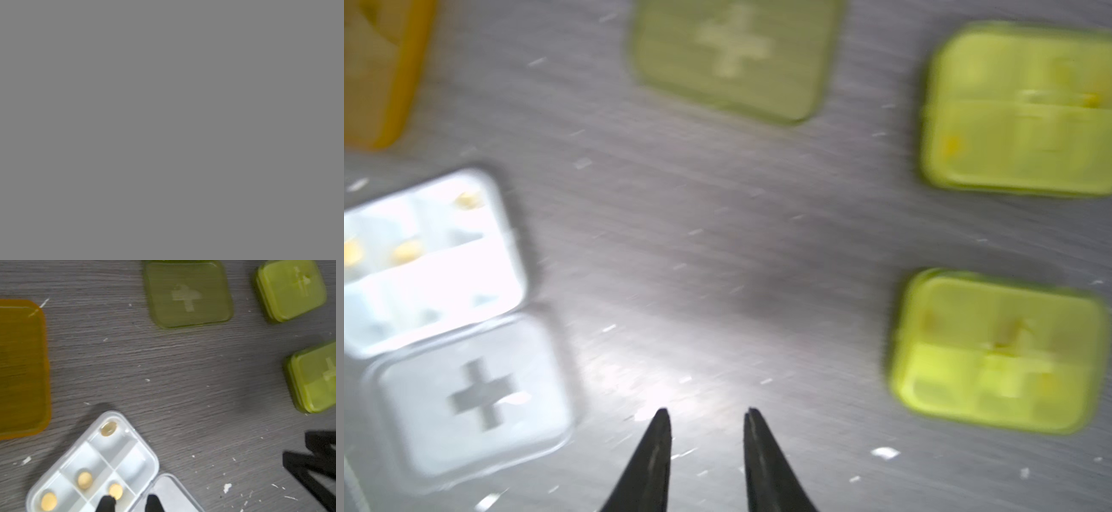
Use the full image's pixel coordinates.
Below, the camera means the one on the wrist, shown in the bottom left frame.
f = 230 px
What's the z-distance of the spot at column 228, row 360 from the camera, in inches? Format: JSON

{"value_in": 10.7}

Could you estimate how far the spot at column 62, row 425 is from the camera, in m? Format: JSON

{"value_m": 0.174}

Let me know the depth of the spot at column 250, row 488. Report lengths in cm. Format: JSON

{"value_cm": 26.3}

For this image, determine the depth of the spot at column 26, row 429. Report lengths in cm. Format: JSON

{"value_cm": 15.8}

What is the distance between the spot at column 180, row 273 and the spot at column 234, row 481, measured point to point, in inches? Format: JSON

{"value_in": 8.3}

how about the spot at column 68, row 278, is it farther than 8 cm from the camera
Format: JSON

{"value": true}

